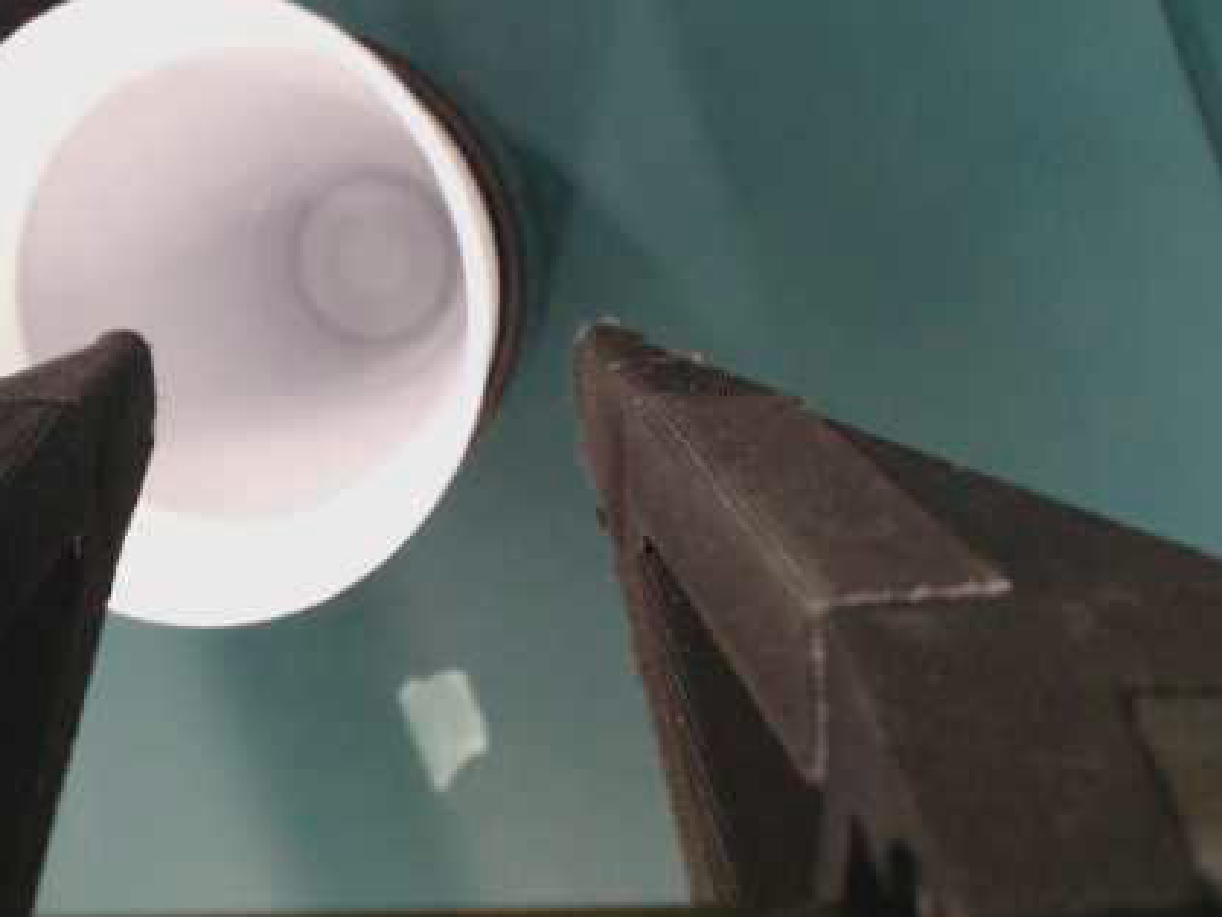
The depth at the small pale scrap @ x=440, y=703 is 33 centimetres.
